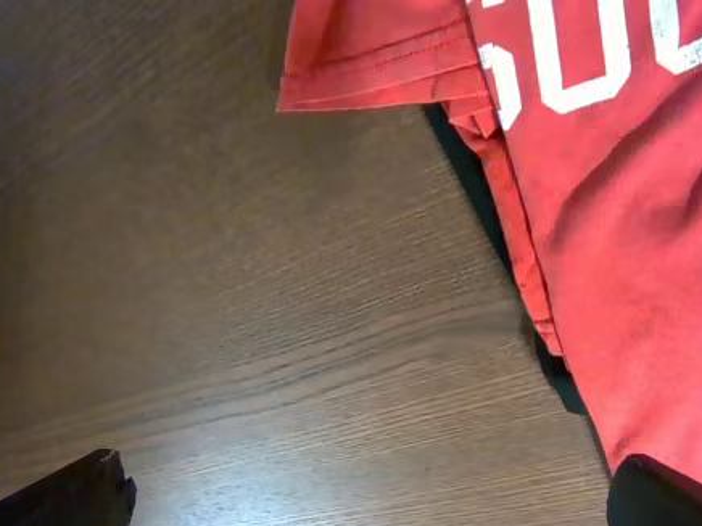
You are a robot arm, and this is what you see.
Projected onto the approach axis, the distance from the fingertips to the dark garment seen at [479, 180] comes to 142 millimetres.
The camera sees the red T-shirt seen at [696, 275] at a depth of 174 millimetres.
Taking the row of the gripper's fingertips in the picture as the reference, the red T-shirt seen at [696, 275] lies above it.
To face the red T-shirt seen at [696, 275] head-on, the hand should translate 109 millimetres right and 3 millimetres up.
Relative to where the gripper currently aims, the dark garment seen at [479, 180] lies 44 millimetres right and 22 millimetres up.
